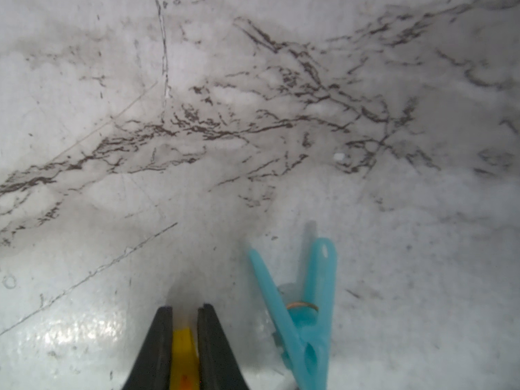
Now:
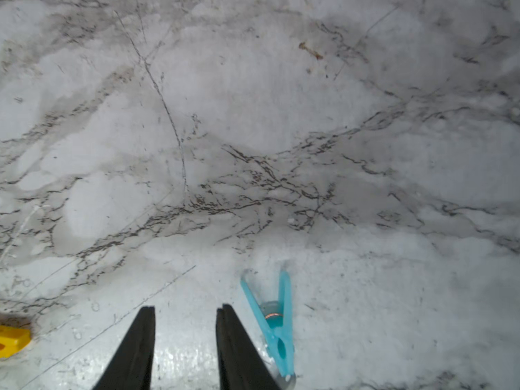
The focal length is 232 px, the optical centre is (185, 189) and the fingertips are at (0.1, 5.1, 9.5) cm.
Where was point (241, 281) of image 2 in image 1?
[249, 250]
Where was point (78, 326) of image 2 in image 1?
out of view
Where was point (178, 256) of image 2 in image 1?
[149, 207]
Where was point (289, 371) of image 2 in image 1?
out of view
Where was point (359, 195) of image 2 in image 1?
[453, 121]
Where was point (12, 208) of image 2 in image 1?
out of view
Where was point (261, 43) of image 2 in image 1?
out of view
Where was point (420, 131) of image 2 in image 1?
out of view
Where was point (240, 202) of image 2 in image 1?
[257, 121]
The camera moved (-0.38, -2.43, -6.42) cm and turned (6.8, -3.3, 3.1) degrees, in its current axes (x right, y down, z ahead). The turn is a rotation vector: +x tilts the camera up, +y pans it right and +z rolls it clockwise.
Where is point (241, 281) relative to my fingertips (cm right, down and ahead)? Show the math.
Match in image 1: (249, 250)
Lens distortion: small
With the camera's turn undone = (249, 250) rotated by (-6.8, 3.3, -3.1) degrees = (271, 278)
Shift in x = 271 − 241 = 30 px
Pixels from centre = 271 − 185 = 86 px
Depth = (focal length × move right − pixels from centre × move ahead) ÷ shift = (232 × (-0.38) − 86 × (-6.42)) ÷ 30 = (-88.16 − (-552.12)) ÷ 30 = 463.96 ÷ 30 = 15.5 cm
Right of the camera ≈ 3.8 cm
Down from the camera ≈ 5.7 cm
Offset = (right, down, depth) − fingertips = (3.8, 5.7, 15.5) − (0.1, 5.1, 9.5) = (3.7, 0.6, 6.0) cm
Between the fingers? no
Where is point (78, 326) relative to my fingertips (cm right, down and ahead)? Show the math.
Match in image 1: out of view, so can't triangulate
Estimated depth ≈ 16.1 cm
Right of the camera ≈ -7.4 cm
Down from the camera ≈ 8.9 cm
Offset = (right, down, depth) − fingertips = (-7.4, 8.9, 16.1) − (0.1, 5.1, 9.5) = (-7.5, 3.8, 6.6) cm
Between the fingers? no
